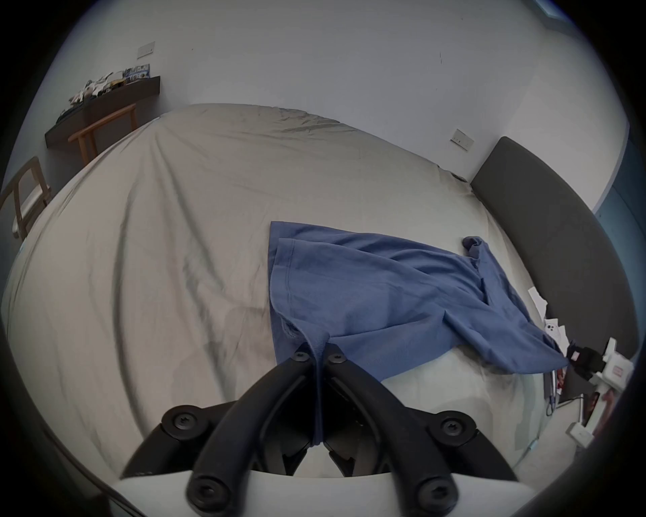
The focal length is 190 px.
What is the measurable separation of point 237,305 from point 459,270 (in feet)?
1.32

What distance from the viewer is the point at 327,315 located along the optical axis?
19.9 centimetres

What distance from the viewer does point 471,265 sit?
1.150 ft

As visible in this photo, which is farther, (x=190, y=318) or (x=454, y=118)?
(x=454, y=118)

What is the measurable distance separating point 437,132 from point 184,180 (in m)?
1.30

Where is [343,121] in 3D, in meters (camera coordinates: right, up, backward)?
(0.111, 0.780, -0.901)

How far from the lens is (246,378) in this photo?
0.16 m

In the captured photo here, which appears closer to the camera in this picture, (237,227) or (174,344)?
(174,344)

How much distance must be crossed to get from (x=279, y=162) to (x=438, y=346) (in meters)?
0.50

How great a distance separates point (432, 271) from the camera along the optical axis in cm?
31.2

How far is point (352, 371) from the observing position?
7.2cm

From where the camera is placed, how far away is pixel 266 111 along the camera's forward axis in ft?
2.45

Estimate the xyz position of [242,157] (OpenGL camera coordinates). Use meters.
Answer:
(-0.203, 0.257, -0.409)

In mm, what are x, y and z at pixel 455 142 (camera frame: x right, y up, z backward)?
(856, 760, -893)

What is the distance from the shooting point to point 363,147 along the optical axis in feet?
2.31

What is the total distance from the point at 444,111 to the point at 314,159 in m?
0.99

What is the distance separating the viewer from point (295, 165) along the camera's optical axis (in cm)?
44.2

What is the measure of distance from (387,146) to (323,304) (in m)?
0.98

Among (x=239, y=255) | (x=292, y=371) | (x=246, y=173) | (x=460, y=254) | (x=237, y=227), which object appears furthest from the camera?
(x=460, y=254)

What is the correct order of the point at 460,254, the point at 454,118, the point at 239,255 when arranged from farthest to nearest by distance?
the point at 454,118 → the point at 460,254 → the point at 239,255

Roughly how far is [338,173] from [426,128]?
896mm

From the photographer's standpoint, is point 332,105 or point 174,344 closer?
point 174,344

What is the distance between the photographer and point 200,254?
0.23 metres
